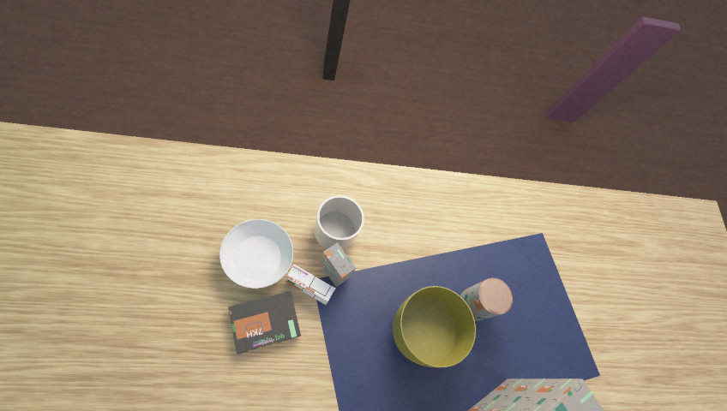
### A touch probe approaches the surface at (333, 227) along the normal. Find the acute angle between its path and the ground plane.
90 degrees

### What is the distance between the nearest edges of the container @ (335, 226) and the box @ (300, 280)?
76 mm

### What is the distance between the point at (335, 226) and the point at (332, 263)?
140 mm

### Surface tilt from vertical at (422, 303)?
90 degrees

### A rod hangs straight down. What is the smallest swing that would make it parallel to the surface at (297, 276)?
90 degrees

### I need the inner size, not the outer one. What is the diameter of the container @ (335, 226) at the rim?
91 mm

